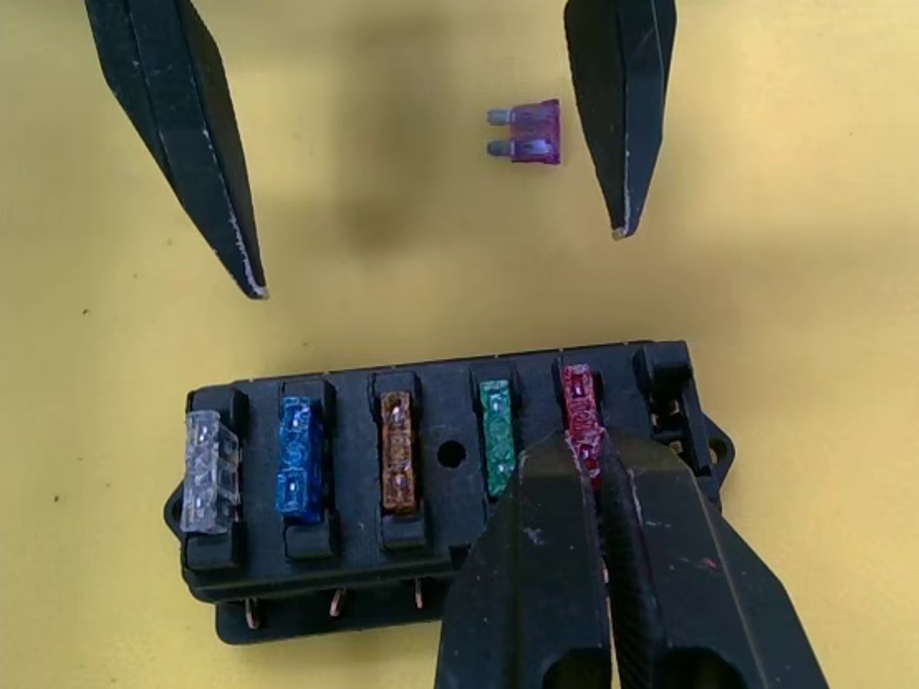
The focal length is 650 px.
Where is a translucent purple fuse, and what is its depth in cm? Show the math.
Position in the image: (534, 133)
Edge pixels: (524, 105), (524, 163)
Span in pixels = 163 − 105 = 58 px
Physical span ≈ 1.5 cm
Depth = focal length × physical span / span in pixels = 650 × 1.5 / 58 = 16.8 cm
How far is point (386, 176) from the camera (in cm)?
16.7
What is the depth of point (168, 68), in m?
0.108
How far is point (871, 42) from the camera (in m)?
0.191
